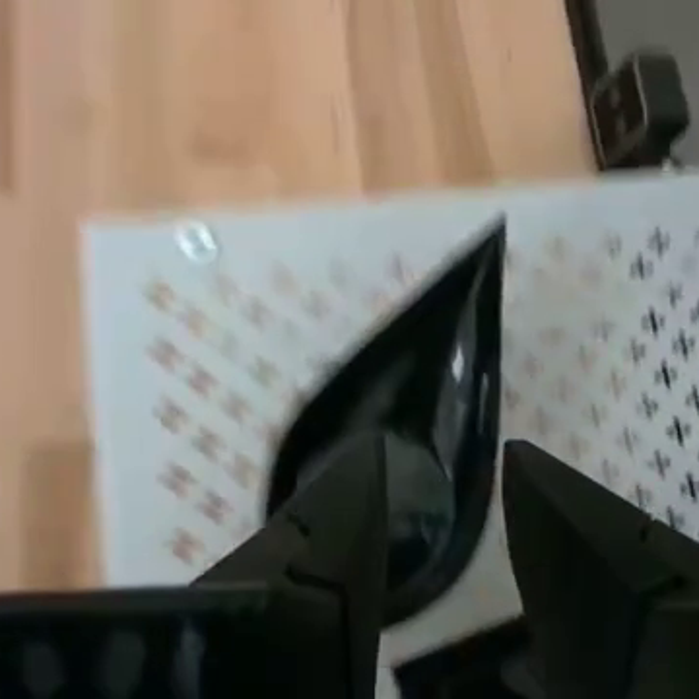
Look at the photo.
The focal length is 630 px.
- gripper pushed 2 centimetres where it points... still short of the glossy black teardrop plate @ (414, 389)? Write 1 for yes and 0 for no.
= 1
